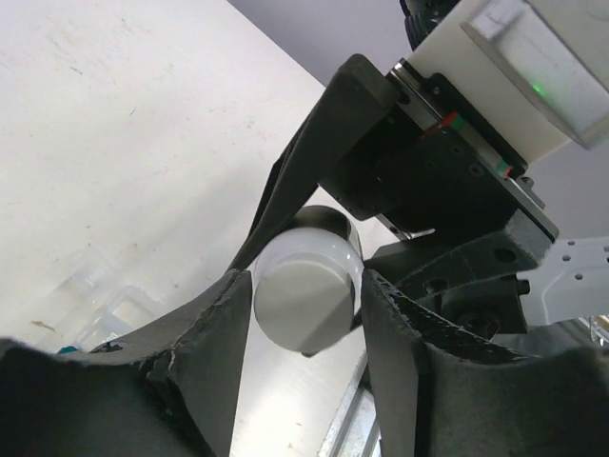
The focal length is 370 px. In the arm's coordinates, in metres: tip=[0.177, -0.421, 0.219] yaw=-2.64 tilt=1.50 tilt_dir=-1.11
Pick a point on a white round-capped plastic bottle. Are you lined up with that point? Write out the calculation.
White round-capped plastic bottle: at (307, 271)
Spot straight below the gripper: (305, 277)
Offset right in the image ≈ -0.006 m
Offset up in the image ≈ -0.006 m
Image right, in the arm's axes = (cos(yaw), sin(yaw)) = (cos(-2.64), sin(-2.64)) = (-0.877, -0.481)
Image up, in the arm's axes = (-sin(yaw), cos(yaw)) = (0.481, -0.877)
Move = offset right · image right + offset up · image up = -0.006 · (-0.877, -0.481) + (-0.006) · (0.481, -0.877) = (0.002, 0.008) m
New position = tip + move = (0.177, -0.421) + (0.002, 0.008) = (0.179, -0.413) m
Distance to move = √(0.002² + 0.008²) = 0.008 m
Lined up (within 0.02 m)? 0.008 < 0.02, so yes
